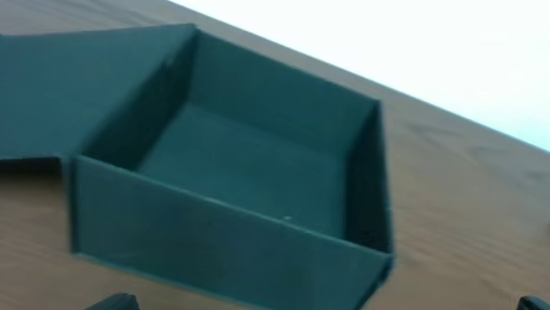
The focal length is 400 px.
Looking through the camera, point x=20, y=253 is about 250mm away.
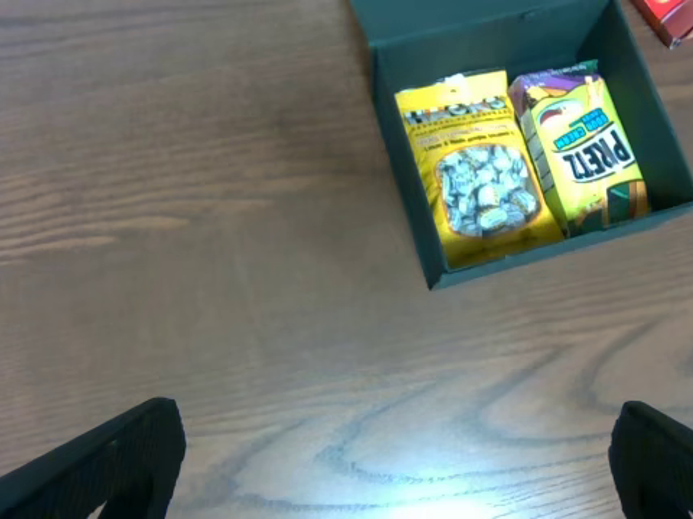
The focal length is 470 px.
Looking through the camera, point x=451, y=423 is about 368mm away.
